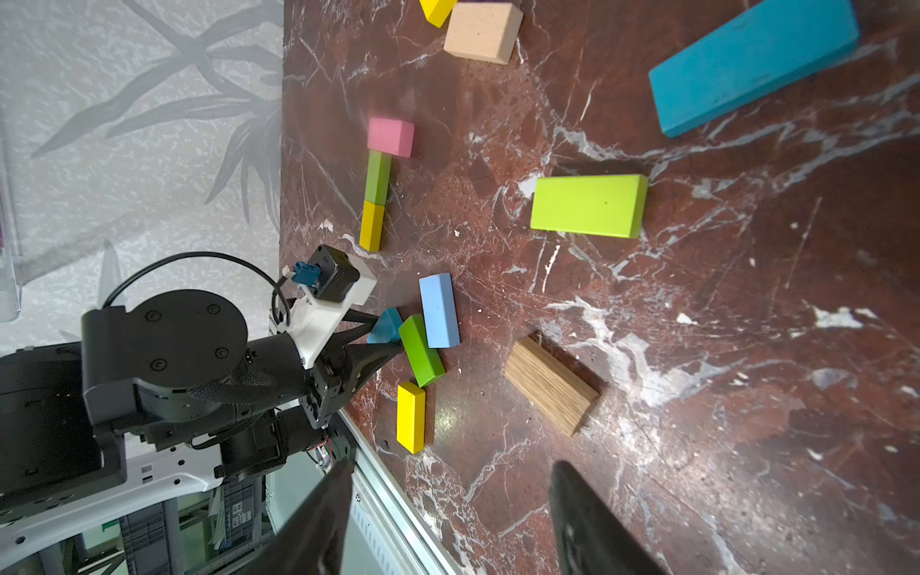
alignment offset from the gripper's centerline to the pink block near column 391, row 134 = left by 6.0 centimetres and up by 7.2 centimetres
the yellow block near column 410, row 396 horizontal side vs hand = left
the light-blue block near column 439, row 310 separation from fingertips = 19.1 centimetres
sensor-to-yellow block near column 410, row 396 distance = 32.6 centimetres
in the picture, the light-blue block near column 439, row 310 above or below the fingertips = above
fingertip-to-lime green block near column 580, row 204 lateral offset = right by 7.3 centimetres
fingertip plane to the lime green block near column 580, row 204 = 12.5 centimetres
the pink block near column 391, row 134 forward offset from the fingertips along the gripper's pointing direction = 28.0 centimetres
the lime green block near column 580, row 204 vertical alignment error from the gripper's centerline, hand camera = up by 4.5 centimetres
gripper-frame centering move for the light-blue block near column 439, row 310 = left by 1.1 centimetres and down by 5.4 centimetres
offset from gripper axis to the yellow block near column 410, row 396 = left by 4.2 centimetres and down by 14.8 centimetres
